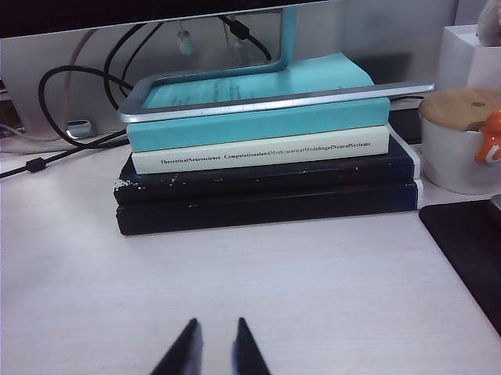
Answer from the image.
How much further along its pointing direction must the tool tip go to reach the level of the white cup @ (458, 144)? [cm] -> 25.2
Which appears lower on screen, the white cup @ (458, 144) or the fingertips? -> the fingertips
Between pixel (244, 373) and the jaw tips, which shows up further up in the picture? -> the jaw tips
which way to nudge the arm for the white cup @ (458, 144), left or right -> right
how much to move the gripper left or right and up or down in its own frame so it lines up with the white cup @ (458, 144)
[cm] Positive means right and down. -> (19.6, 6.1)
